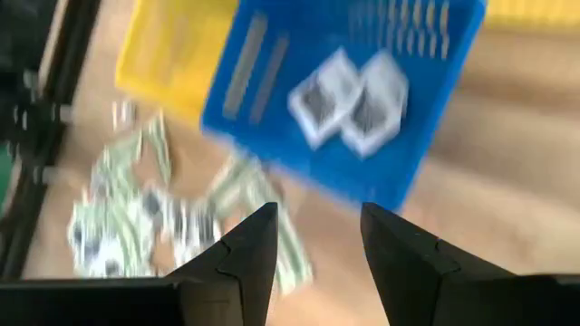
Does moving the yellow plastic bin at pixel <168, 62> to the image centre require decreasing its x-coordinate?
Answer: No
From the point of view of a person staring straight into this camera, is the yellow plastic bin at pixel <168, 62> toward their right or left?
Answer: Right
